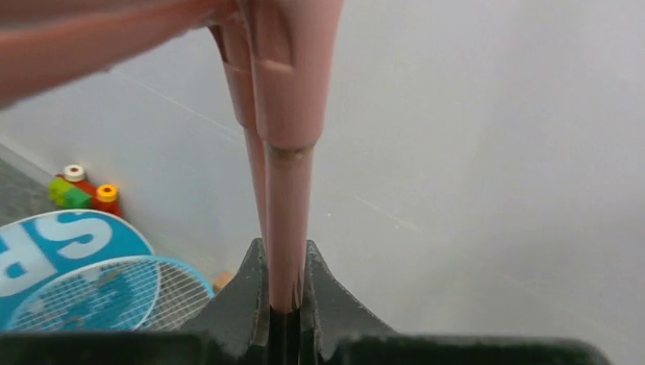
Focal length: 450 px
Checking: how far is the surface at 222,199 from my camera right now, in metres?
about 0.564 m
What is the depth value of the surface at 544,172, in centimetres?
about 38.7 cm
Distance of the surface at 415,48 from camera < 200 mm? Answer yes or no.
no
